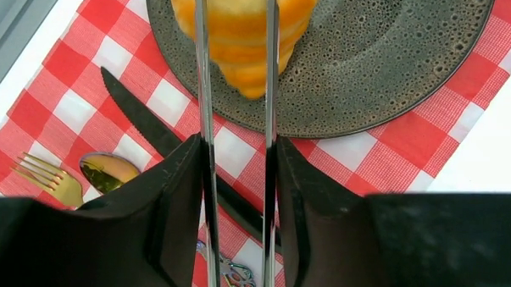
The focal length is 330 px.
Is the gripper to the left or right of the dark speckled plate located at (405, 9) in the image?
left
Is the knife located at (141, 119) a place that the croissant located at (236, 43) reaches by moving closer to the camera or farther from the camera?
farther
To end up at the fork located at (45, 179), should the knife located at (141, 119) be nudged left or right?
left
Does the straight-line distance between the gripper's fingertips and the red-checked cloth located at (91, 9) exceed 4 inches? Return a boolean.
true
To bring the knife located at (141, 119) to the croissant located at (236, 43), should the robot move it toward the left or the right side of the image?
right
